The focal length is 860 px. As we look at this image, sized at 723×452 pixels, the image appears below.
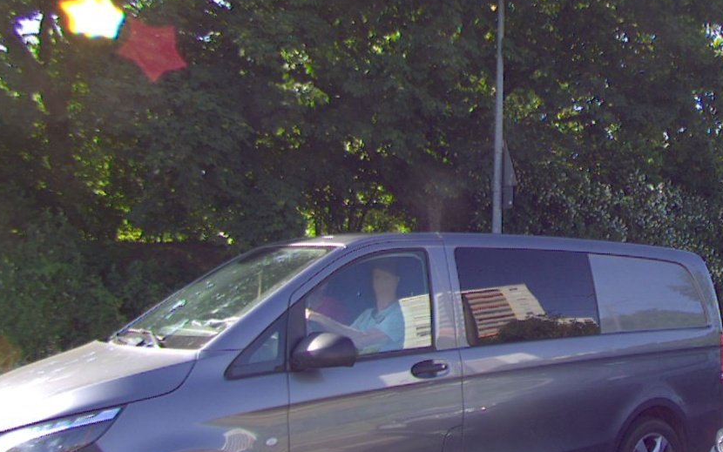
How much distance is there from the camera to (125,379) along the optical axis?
4149 mm

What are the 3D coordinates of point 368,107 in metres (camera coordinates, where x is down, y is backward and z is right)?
(-1.89, -14.76, 0.16)

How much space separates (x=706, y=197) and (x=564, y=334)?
19.3 metres

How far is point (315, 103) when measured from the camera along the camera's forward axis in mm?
13992

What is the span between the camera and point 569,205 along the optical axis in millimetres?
19227

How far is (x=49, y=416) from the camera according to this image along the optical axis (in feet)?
13.0

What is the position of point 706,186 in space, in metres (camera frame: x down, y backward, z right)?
(-1.12, -23.71, 9.85)

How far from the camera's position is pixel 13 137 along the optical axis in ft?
52.3

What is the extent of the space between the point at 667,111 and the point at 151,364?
40.9ft

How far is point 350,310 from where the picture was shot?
5871 millimetres

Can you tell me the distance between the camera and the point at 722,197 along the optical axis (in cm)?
2330

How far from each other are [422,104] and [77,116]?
16.3ft

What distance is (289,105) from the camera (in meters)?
13.5

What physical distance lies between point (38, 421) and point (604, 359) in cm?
326

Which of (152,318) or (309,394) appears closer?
(309,394)

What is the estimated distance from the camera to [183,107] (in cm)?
1240

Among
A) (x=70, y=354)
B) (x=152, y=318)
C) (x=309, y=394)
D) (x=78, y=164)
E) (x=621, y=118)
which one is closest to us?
(x=309, y=394)

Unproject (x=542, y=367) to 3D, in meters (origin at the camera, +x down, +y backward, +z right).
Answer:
(0.83, -5.20, 1.11)

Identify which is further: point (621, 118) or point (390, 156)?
point (390, 156)

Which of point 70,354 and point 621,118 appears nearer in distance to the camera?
point 70,354

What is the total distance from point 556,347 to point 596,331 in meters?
0.36

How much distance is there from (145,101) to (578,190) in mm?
10619

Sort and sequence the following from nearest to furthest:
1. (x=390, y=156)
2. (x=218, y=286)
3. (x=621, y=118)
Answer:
(x=218, y=286), (x=621, y=118), (x=390, y=156)
